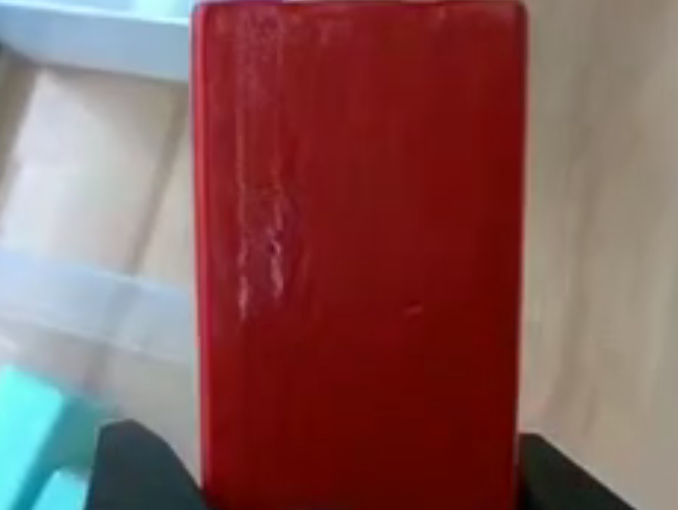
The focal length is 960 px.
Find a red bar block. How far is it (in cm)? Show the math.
Position in the image: (355, 287)
Endpoints: (195, 318), (516, 326)
Span in pixels = √((516 - 195)² + (326 - 318)²) = 321 px
Physical span ≈ 2.9 cm
Depth = focal length × physical span / span in pixels = 960 × 2.9 / 321 = 8.7 cm
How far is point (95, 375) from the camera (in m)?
0.332
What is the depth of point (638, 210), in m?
0.293
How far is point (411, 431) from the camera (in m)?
0.088
